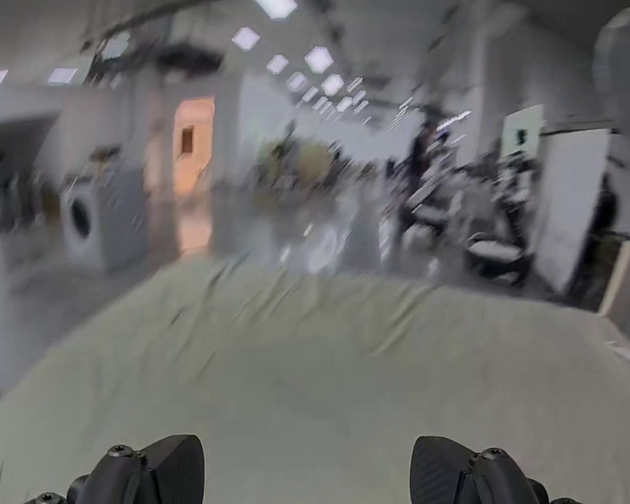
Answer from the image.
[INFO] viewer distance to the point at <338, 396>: 0.503 meters.
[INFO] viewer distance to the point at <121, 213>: 2.191 meters.
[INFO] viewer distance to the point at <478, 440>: 0.398 meters.
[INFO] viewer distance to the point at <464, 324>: 0.807 meters.
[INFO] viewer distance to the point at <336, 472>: 0.346 meters.
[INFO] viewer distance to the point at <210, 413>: 0.435 meters.
